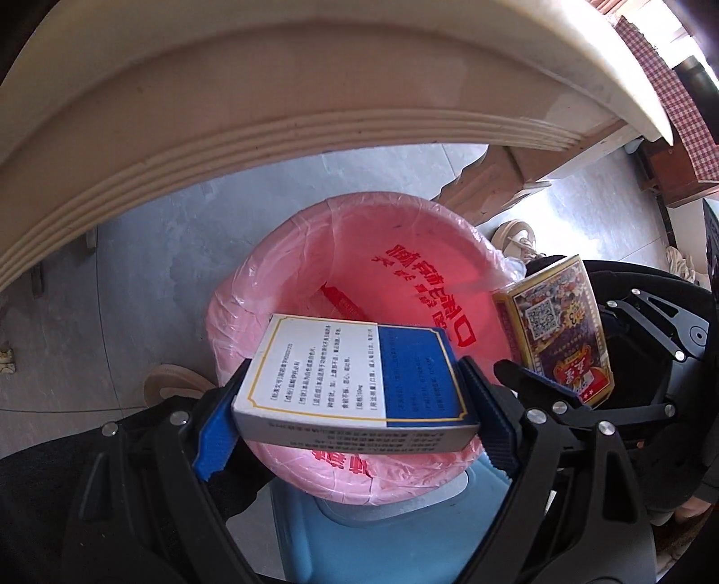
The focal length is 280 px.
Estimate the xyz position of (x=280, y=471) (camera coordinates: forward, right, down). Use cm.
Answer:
(16.3, -5.8, 13.2)

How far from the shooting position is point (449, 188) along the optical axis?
0.370 metres

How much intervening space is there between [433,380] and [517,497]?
0.194 feet

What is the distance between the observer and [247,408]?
7.7 cm

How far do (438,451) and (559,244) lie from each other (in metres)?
0.779

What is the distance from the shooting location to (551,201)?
641mm

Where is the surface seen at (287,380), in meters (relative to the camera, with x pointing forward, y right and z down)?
(0.091, -0.025, 0.032)

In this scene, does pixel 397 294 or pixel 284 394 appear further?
pixel 397 294

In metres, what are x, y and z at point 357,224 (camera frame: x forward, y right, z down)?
(0.231, -0.002, -0.055)

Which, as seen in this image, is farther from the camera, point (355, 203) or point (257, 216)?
point (257, 216)

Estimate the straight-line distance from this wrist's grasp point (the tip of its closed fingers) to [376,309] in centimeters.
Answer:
30.3

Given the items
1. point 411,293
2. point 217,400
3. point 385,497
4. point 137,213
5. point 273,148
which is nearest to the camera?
point 217,400

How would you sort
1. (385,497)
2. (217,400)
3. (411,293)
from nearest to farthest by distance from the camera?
(217,400) < (385,497) < (411,293)

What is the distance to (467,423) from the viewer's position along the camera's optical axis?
8.0 centimetres

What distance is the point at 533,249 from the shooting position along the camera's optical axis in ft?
1.423

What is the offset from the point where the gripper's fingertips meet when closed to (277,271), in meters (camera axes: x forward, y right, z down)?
(0.085, -0.066, -0.049)

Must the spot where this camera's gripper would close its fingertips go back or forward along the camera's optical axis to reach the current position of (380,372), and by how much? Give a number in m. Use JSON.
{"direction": "back", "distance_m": 0.030}

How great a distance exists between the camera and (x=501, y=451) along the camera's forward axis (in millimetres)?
66

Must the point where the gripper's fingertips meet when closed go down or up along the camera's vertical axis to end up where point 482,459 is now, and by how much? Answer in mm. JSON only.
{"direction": "down", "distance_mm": 233}

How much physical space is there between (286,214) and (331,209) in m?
0.300

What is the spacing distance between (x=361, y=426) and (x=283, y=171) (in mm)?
495

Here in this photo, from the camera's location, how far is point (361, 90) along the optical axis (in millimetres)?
81

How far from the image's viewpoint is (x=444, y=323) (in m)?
0.328

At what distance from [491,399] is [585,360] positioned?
0.092 m

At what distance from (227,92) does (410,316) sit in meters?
0.355

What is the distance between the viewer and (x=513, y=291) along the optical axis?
0.122 m

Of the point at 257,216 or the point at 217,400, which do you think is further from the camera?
the point at 257,216
